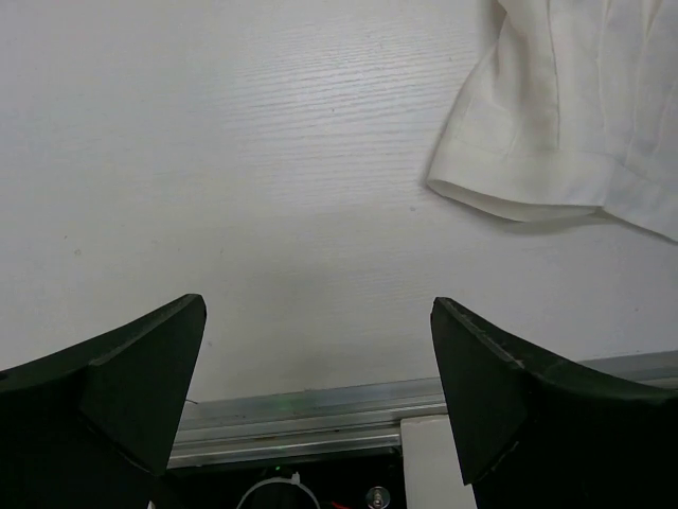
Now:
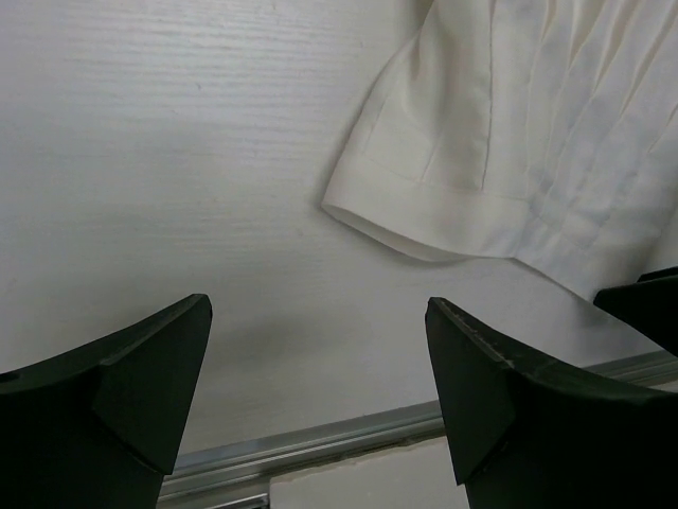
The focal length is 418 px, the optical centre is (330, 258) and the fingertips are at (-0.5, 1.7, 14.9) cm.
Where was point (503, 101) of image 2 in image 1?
[568, 73]
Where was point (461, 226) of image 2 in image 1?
[544, 181]
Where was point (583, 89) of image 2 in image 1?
[671, 52]
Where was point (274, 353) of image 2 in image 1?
[397, 311]
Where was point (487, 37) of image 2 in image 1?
[547, 27]
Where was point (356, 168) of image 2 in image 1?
[451, 150]
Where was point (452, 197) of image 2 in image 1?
[535, 160]
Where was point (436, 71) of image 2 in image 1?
[513, 65]
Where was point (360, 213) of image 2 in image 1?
[455, 182]
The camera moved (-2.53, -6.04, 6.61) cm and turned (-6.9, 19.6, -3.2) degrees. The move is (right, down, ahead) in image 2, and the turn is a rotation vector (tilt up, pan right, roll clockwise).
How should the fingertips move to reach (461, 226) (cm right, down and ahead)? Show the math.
In image 1: (544, 181)
Lens distortion: small
With the camera's turn undone = (544, 181) rotated by (6.9, -19.6, 3.2) degrees = (393, 146)
Disparity in y = 146 − 226 = -80 px
Pixels from centre = 146 − 258 = -112 px
Depth = (focal length × move down − pixels from centre × move ahead) ÷ disparity = (418 × (-6.04) − (-112) × 6.61) ÷ (-80) = (-2524.72 − (-740.32)) ÷ (-80) = -1784.4 ÷ (-80) = 22.3 cm
Right of the camera = (x − centre x) × depth ÷ focal length = (461 − 330) × 22.3 ÷ 418 = 7.0 cm
Down from the camera = (y − centre y) × depth ÷ focal length = (226 − 258) × 22.3 ÷ 418 = -1.7 cm
Offset = (right, down, depth) − fingertips = (7.0, -1.7, 22.3) − (-0.5, 1.7, 14.9) = (7.5, -3.4, 7.4) cm
If I closed now, would that point be between the fingertips? no
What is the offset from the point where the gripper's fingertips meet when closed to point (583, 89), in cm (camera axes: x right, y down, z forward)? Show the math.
In image 1: (671, 52)
Lens distortion: small
With the camera's turn undone = (671, 52) rotated by (6.9, -19.6, 3.2) degrees = (501, 46)
Disparity in x = 501 − 583 = -82 px
Pixels from centre = 501 − 330 = 171 px
Depth = (focal length × move right − pixels from centre × move ahead) ÷ disparity = (418 × (-2.53) − 171 × 6.61) ÷ (-82) = (-1057.54 − 1130.31) ÷ (-82) = -2187.85 ÷ (-82) = 26.7 cm
Right of the camera ≈ 16.4 cm
Down from the camera ≈ -11.0 cm
Offset = (right, down, depth) − fingertips = (16.4, -11.0, 26.7) − (-0.5, 1.7, 14.9) = (16.9, -12.7, 11.8) cm
If I closed now, would that point be between the fingertips? no
